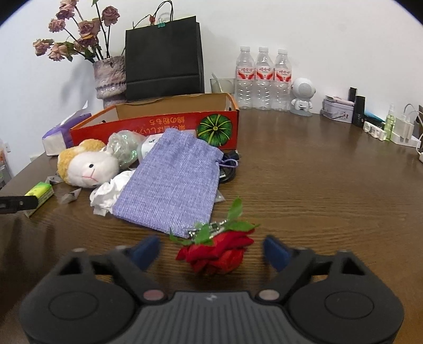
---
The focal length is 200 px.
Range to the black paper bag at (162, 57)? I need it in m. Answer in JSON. {"result_m": 0.496}
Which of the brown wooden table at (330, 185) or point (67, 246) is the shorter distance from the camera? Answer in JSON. {"result": "point (67, 246)"}
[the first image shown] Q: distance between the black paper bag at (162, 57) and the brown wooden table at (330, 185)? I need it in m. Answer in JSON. {"result_m": 0.577}
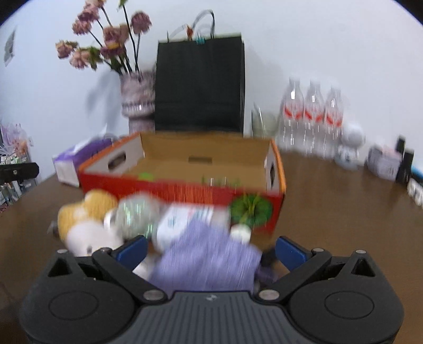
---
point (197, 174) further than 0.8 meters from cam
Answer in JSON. {"result": false}
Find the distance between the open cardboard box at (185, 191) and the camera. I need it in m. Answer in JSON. {"result_m": 0.247}
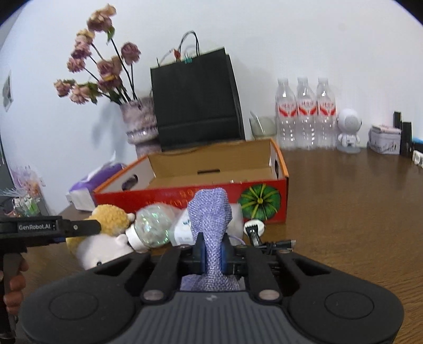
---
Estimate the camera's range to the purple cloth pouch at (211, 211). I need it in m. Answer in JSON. {"result_m": 0.128}
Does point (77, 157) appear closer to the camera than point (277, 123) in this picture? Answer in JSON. {"result": false}
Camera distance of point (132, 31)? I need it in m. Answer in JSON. {"result_m": 0.533}
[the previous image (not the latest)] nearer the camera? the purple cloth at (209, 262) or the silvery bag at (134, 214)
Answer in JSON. {"result": "purple cloth"}
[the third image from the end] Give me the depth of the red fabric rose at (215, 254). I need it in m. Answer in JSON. {"result_m": 0.120}
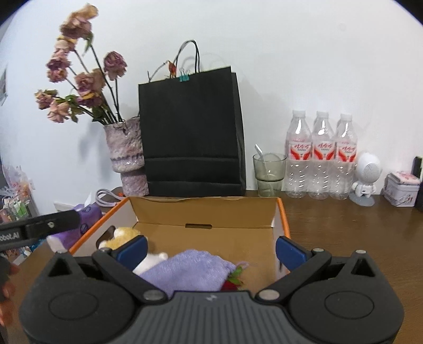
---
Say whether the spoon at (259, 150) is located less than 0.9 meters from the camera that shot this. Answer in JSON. {"result": true}
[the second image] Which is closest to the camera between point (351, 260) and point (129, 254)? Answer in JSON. {"result": "point (351, 260)"}
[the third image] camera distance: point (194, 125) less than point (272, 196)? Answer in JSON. {"result": false}
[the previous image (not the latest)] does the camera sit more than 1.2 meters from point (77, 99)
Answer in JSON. {"result": false}
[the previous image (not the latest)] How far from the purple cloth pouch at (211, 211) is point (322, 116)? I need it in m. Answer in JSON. {"result_m": 0.532}
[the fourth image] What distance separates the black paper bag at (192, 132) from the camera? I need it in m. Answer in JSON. {"result_m": 0.436}
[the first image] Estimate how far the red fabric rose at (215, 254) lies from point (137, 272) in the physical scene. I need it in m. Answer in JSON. {"result_m": 0.062}
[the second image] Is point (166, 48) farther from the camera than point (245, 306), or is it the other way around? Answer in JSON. {"result": "point (166, 48)"}
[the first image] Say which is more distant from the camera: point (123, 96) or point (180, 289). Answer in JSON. {"result": "point (123, 96)"}
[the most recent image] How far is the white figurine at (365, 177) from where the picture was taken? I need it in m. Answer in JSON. {"result_m": 0.385}
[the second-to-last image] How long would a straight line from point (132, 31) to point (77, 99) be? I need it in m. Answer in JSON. {"result_m": 0.361}
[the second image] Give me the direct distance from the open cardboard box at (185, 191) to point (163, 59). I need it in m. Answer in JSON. {"result_m": 0.438}
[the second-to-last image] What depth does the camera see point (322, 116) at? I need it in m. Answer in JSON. {"result_m": 0.482}
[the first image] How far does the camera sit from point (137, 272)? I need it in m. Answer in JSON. {"result_m": 0.068}
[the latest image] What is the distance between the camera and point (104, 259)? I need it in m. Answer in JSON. {"result_m": 0.074}
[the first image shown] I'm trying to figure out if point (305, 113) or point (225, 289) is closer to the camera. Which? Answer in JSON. {"result": "point (225, 289)"}
